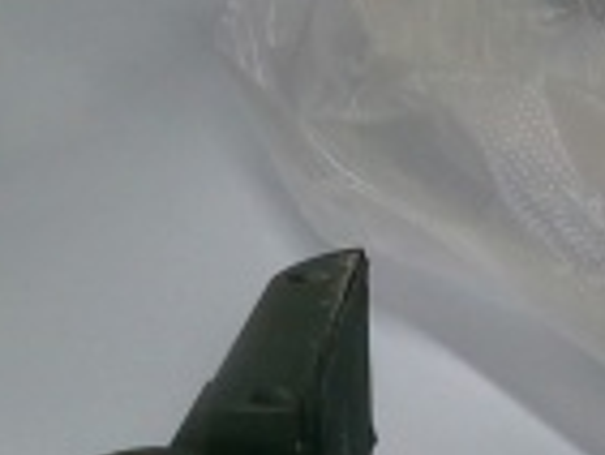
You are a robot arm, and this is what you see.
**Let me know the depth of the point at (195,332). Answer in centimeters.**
21.7 centimeters

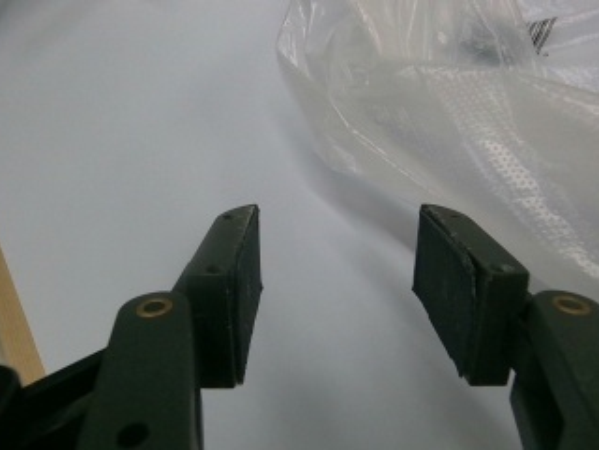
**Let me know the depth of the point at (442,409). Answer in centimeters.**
12.2 centimeters

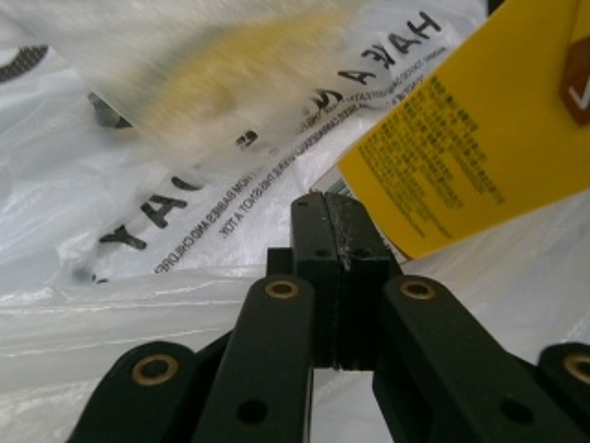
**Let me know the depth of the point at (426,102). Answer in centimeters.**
9.9 centimeters

